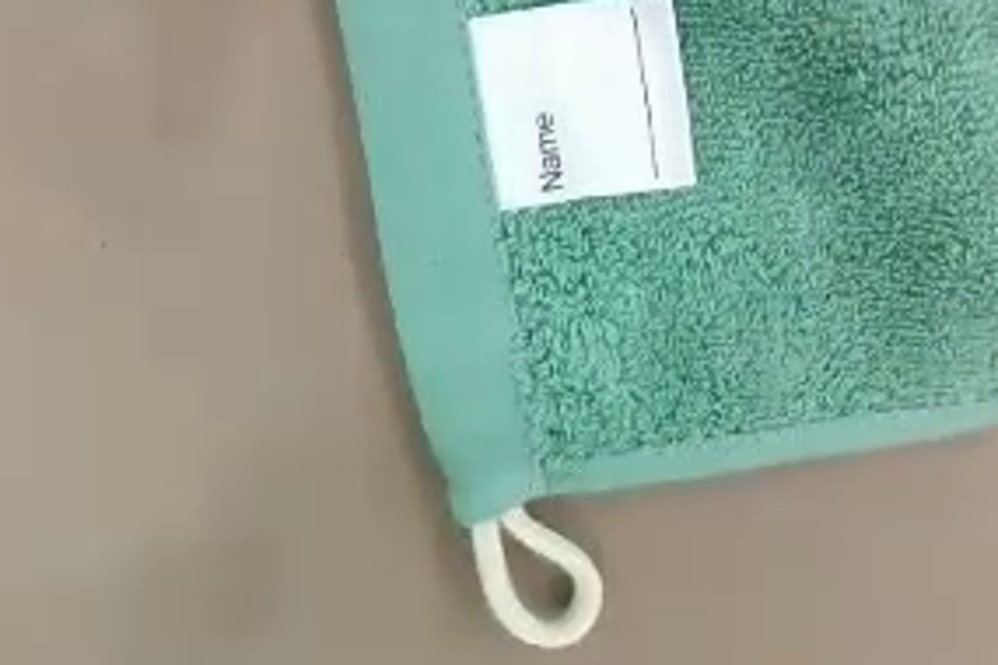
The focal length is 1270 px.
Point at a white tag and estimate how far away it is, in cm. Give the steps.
Pixel: (583, 92)
Edges: (484, 114), (685, 87)
Apparent size = √((685 - 484)² + (114 - 87)²) = 203 px
Real size ≈ 3.2 cm
Distance = focal length · real size / apparent size = 1270 · 3.2 / 203 = 20.0 cm
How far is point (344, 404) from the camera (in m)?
0.213
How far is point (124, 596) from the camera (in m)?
0.230
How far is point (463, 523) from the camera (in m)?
0.218
